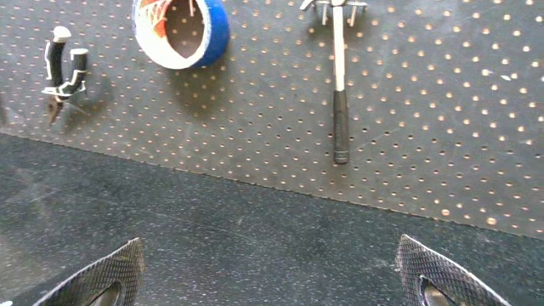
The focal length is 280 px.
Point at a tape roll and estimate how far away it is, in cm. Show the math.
Location: (197, 53)
Opposite edges: (134, 34), (229, 34)
Size in the image = 229 − 134 = 95 px
Actual size ≈ 10.1 cm
Depth = focal length × actual size / size in the image = 280 × 10.1 / 95 = 29.8 cm
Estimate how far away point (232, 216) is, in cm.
34.1
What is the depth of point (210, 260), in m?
0.28
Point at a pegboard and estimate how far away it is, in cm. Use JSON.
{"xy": [229, 120], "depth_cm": 36.9}
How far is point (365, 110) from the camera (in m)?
0.32
